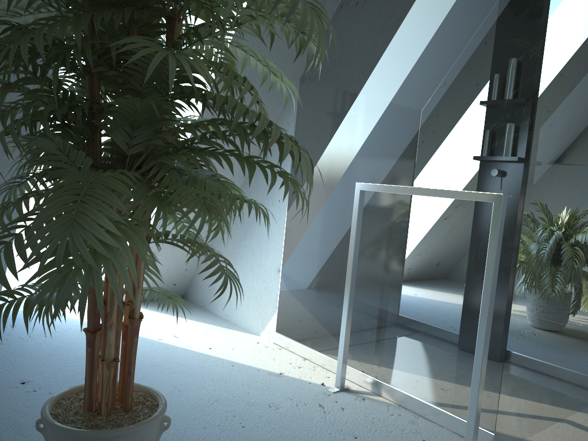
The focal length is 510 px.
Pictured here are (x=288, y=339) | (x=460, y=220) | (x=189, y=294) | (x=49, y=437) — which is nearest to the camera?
(x=49, y=437)

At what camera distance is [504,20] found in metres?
1.73

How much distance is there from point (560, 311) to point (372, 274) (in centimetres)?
108

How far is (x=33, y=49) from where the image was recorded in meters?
1.07

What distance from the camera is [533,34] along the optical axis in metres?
1.65

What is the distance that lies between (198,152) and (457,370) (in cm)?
130

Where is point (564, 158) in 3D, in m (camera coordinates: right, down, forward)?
(1.34, -0.31, 2.53)

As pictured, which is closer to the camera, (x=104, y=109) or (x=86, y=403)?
(x=104, y=109)

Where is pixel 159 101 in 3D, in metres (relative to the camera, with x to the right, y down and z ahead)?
(-0.27, -0.24, 1.02)

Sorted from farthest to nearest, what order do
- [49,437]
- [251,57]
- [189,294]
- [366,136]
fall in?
[189,294]
[366,136]
[251,57]
[49,437]

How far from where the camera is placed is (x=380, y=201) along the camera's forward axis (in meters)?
2.12

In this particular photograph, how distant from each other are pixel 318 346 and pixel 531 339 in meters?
1.13

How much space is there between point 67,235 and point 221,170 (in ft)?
6.73

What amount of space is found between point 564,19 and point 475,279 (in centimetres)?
160

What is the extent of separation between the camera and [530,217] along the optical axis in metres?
2.65

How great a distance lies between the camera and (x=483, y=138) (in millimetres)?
1772

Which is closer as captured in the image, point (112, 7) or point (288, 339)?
point (112, 7)

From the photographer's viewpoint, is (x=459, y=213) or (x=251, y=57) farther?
(x=459, y=213)

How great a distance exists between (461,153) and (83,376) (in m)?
1.68

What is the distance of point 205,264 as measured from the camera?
322 centimetres

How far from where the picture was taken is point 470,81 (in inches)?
71.5

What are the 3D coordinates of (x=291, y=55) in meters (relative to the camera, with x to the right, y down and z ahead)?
(-0.01, -0.79, 2.44)

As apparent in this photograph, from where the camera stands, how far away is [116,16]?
39.4 inches
